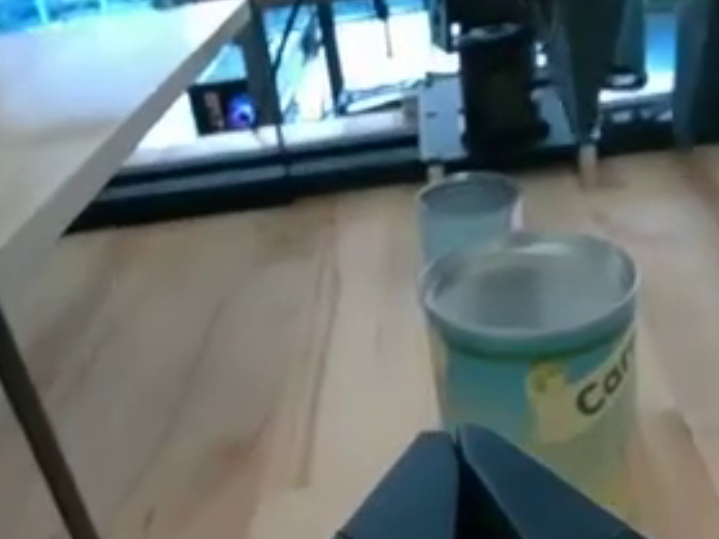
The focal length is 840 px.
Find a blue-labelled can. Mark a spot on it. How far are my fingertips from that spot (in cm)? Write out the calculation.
Where the fingertips would meet: pixel (448, 464), depth ~ 11.0 cm
Blue-labelled can: pixel (527, 295), depth ~ 26.2 cm
Ahead = object depth - fingertip depth = 26.2 - 11.0 = 15.2 cm
Right of the fingertips ~ 3.9 cm
Down from the fingertips ~ -2.6 cm
Distance = sqrt(ahead**2 + right**2 + down**2) = sqrt(15.2**2 + 3.9**2 + (-2.6)**2) = 15.9 cm
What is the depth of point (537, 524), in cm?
7.6
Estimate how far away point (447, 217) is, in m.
0.47
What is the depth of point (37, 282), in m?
0.56
